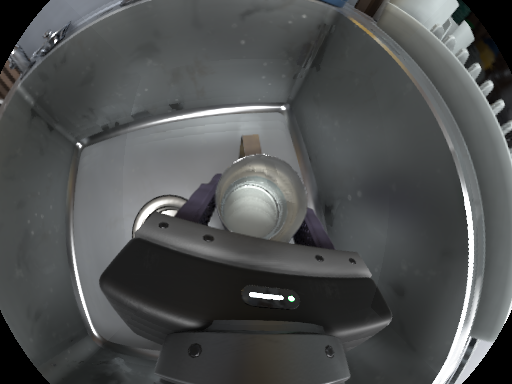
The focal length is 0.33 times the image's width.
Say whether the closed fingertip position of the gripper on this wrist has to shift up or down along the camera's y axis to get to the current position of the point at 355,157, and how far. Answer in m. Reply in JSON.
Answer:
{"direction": "up", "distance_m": 0.037}

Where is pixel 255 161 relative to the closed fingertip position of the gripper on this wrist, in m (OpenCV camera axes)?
(-0.001, -0.026, -0.049)

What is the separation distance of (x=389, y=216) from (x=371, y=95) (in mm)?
112

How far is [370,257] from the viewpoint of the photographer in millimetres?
141

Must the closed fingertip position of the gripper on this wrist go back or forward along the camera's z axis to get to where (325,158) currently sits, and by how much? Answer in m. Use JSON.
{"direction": "forward", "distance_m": 0.019}

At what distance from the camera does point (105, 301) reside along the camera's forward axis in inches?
5.87

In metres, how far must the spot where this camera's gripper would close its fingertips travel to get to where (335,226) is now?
0.112

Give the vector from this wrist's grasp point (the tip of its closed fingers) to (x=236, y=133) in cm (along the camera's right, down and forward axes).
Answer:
(-3.0, -9.0, 6.3)

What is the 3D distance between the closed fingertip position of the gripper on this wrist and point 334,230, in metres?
0.115

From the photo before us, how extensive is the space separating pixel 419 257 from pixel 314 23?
264mm

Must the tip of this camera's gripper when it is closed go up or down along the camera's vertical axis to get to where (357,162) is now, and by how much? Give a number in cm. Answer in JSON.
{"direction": "up", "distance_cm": 3.1}

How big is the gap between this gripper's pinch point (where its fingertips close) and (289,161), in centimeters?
9.3

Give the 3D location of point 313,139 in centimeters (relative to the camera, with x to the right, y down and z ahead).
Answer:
(8.2, -7.5, 22.4)

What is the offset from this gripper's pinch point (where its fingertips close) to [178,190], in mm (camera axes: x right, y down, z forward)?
(-106, -3, 29)

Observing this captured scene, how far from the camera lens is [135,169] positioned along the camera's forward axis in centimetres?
21.1

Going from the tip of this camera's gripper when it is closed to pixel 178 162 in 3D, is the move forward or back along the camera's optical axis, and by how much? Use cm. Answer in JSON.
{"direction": "forward", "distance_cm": 3.8}

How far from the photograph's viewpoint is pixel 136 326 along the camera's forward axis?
3.8 cm

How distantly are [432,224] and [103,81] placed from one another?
37.8 centimetres

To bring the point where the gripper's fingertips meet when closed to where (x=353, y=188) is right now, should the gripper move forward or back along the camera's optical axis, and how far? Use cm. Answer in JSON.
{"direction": "back", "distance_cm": 2.3}

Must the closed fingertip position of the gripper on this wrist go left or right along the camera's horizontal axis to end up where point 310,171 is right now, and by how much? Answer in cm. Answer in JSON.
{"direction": "right", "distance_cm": 8.0}
